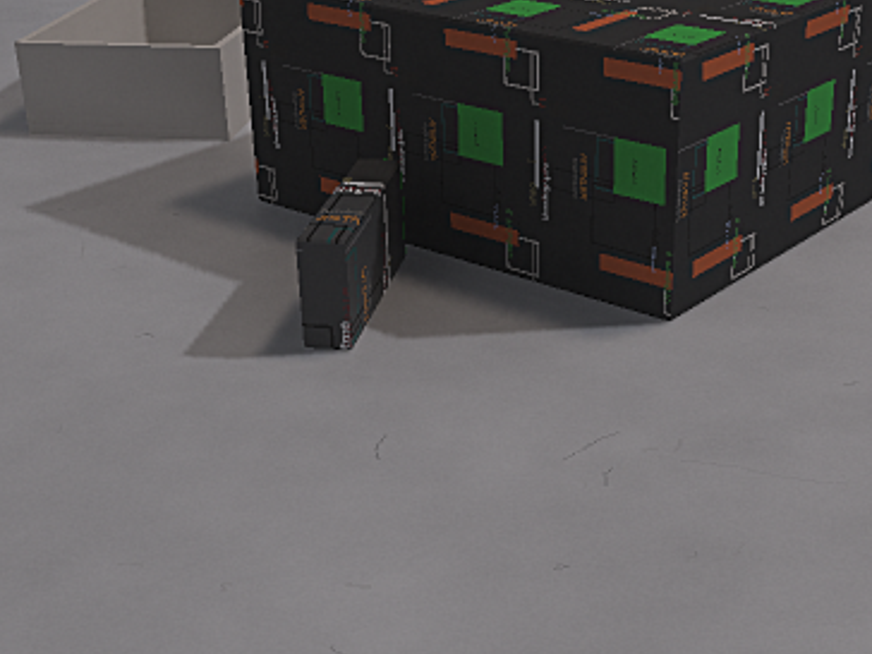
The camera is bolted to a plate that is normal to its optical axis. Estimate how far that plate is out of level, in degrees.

roughly 65°

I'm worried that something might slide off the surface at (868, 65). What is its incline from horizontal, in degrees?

roughly 90°

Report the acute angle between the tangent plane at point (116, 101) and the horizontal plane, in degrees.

roughly 90°

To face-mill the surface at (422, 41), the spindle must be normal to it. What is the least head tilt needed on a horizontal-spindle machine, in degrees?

roughly 0°

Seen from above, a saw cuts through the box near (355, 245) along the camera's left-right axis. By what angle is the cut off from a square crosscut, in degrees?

roughly 12°

